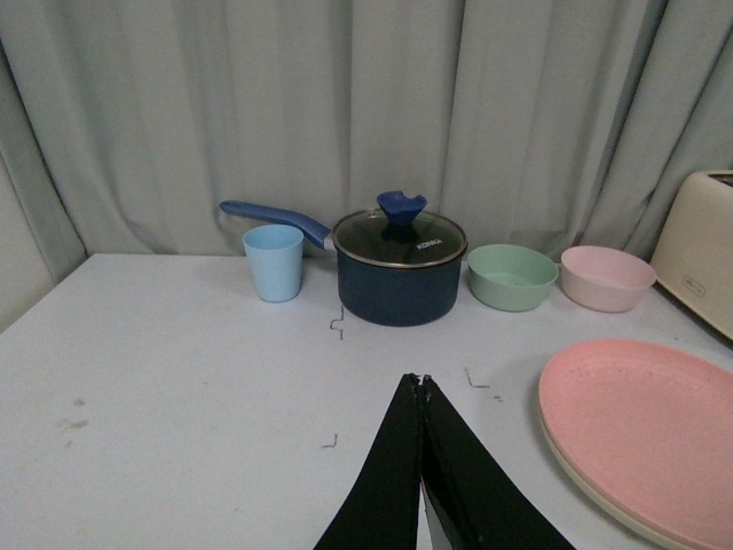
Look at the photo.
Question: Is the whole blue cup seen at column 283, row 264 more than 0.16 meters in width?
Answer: Nope

